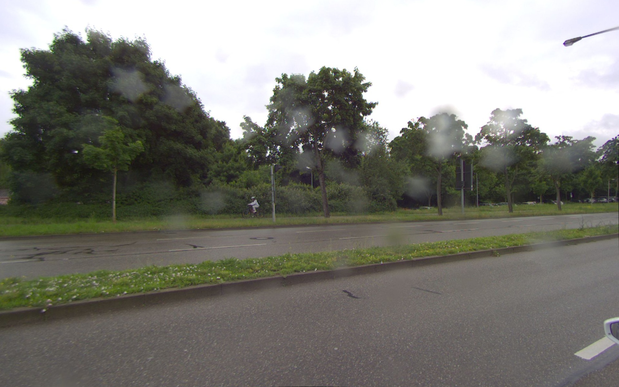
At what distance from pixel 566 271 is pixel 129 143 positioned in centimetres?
1789

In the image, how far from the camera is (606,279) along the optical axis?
232 inches

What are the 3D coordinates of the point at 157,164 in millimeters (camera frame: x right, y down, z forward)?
(-10828, -2110, 22298)

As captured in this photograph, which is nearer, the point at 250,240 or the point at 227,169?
the point at 250,240

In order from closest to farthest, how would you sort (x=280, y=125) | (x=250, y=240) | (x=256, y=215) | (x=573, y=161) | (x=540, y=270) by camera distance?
1. (x=540, y=270)
2. (x=250, y=240)
3. (x=256, y=215)
4. (x=280, y=125)
5. (x=573, y=161)

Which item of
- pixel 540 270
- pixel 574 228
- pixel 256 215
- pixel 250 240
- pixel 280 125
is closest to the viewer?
pixel 540 270

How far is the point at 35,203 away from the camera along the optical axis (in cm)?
1914

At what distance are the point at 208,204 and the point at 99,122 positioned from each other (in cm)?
833

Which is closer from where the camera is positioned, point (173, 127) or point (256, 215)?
point (256, 215)

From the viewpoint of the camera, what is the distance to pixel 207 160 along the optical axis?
23742 millimetres

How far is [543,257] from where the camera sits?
7685 mm

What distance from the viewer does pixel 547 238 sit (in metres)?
10.00

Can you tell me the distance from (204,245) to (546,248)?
32.8 feet

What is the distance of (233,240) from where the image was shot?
10.7m

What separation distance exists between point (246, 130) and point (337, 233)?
12.3m

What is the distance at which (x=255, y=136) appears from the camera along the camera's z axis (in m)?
20.5

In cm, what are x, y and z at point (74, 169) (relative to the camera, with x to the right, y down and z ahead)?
(-1683, -181, 2248)

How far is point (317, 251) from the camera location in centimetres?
665

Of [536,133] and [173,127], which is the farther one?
[536,133]

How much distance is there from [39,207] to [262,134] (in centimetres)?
1402

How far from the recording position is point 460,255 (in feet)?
24.9

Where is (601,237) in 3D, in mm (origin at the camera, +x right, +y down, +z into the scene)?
(10659, 1462, 11697)

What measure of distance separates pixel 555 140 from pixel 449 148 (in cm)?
2263
